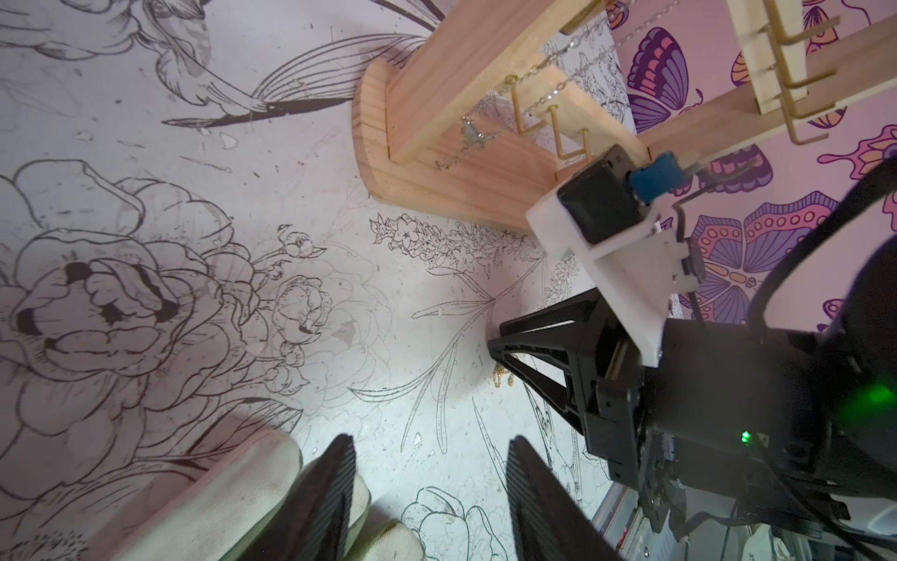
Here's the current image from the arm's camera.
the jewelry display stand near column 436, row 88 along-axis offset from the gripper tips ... 13 cm.
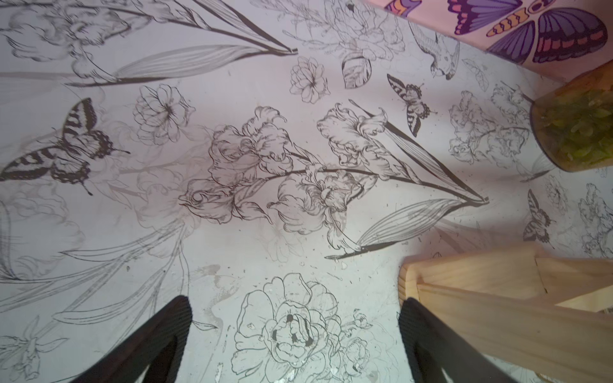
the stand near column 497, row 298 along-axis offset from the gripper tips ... 6 cm.
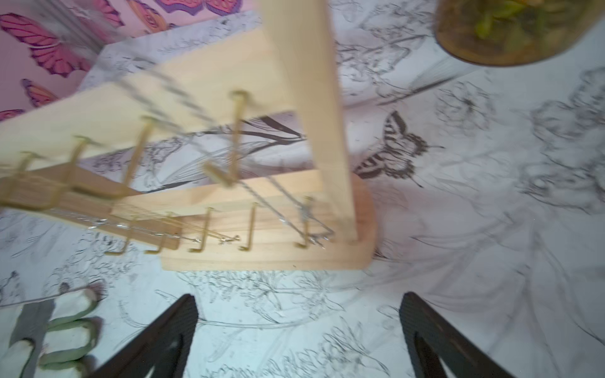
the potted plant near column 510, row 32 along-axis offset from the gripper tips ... 18 cm.
